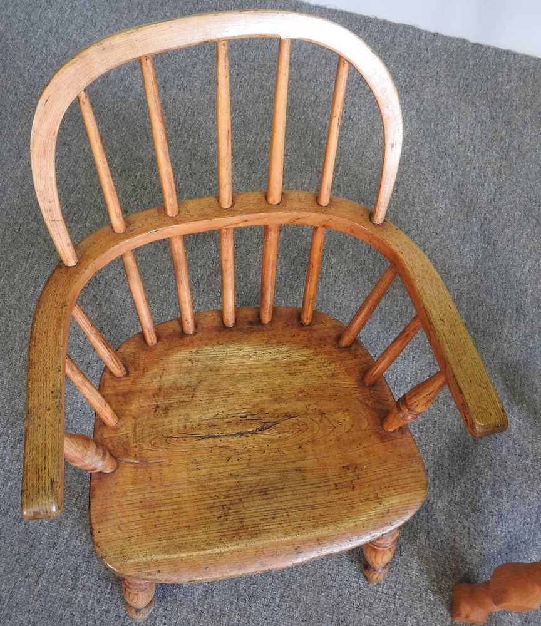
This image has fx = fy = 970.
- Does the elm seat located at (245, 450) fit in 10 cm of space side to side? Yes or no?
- No
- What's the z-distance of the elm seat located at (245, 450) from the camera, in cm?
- That's 94.5 cm.
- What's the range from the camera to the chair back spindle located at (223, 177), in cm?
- That's 87.8 cm.
